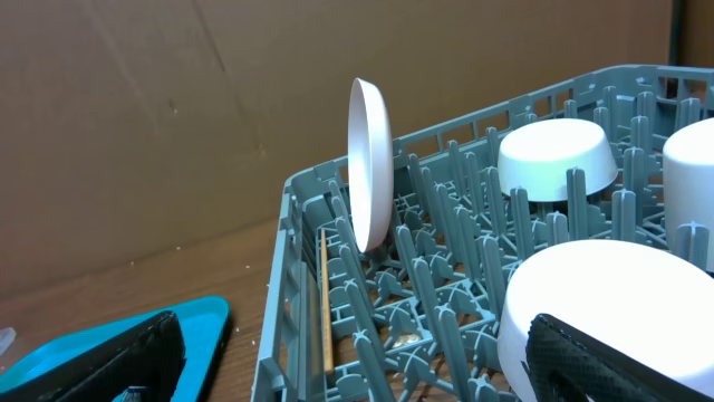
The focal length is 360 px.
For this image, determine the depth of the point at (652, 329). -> 16.3 cm
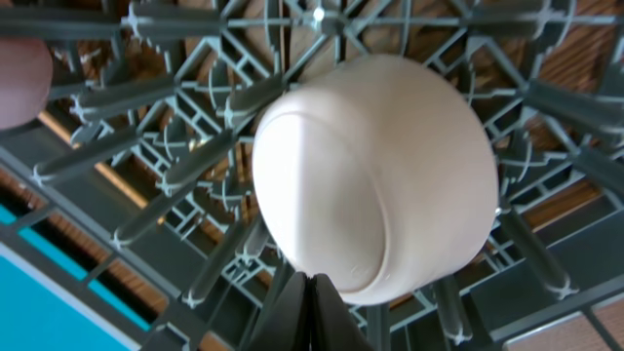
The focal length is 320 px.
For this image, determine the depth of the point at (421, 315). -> 25.4 cm
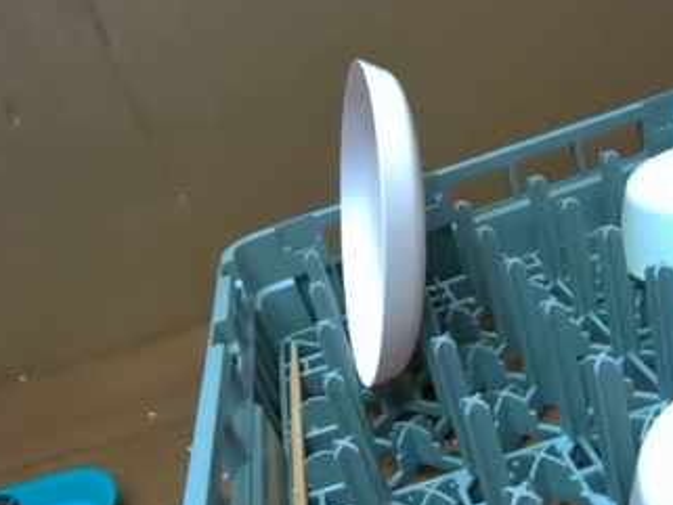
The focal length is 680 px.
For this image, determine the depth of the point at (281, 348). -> 50.9 cm
